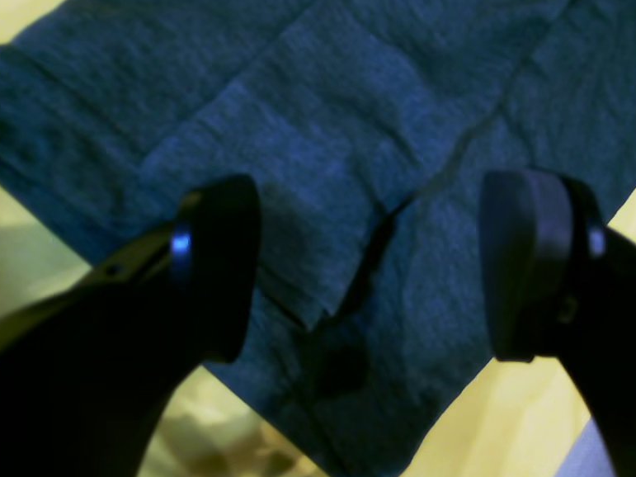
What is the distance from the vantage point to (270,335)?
0.452 feet

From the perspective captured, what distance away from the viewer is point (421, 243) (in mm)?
151

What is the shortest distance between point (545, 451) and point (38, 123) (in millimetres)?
221

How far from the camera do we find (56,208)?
11.5 centimetres

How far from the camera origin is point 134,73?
0.377ft

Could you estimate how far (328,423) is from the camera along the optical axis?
148mm

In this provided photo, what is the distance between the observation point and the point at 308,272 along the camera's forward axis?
0.417ft

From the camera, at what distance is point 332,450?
0.150m

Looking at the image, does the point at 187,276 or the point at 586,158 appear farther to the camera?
the point at 586,158

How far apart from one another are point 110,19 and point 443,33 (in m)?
0.096

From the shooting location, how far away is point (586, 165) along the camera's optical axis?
17.6 centimetres

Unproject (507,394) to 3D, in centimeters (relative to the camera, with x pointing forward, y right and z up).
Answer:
(18.0, 8.0, -6.5)

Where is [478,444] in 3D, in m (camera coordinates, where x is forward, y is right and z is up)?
(0.178, 0.066, -0.084)

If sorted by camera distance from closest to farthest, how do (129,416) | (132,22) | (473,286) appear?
(129,416), (132,22), (473,286)

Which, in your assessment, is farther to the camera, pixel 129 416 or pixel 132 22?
pixel 132 22

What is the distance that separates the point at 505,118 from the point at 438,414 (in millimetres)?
112

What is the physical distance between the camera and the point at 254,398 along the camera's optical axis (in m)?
0.140

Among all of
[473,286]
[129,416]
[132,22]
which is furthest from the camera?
[473,286]

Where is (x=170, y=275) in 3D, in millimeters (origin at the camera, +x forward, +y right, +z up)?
(83, -25, -6)

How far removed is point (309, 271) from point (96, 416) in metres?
0.065

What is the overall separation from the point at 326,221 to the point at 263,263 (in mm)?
21

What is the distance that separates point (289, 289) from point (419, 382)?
0.066 metres

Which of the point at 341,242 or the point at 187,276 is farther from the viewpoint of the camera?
the point at 341,242
